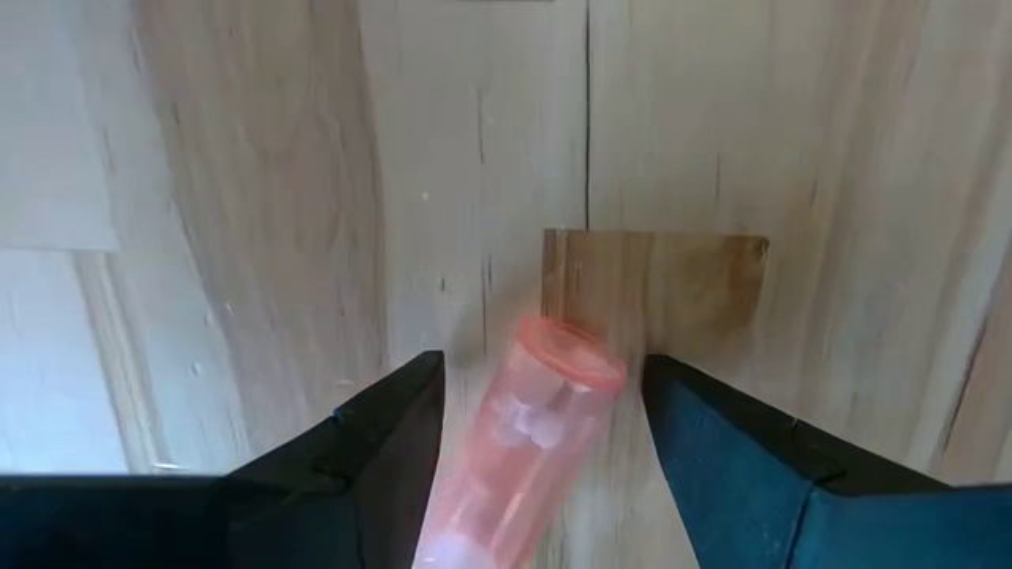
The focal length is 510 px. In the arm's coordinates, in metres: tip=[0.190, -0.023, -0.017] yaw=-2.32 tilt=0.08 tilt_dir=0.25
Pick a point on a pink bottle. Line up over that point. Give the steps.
Pink bottle: at (514, 460)
Going straight down, the gripper lands at: (556, 378)
Offset right in the image ≈ -0.008 m
Offset up in the image ≈ -0.019 m
Image right, in the arm's axes = (cos(yaw), sin(yaw)) = (cos(-2.32), sin(-2.32)) = (-0.681, -0.732)
Image up, in the arm's axes = (-sin(yaw), cos(yaw)) = (0.732, -0.681)
Move = offset right × image right + offset up × image up = -0.008 × (-0.681, -0.732) + (-0.019) × (0.732, -0.681) = (-0.008, 0.019) m
New position = tip + move = (0.190, -0.023) + (-0.008, 0.019) = (0.182, -0.004) m
Length of the move = √((-0.008)² + 0.019²) = 0.021 m
Lined up before moving (within 0.02 m)? 0.021 ≥ 0.02, so no
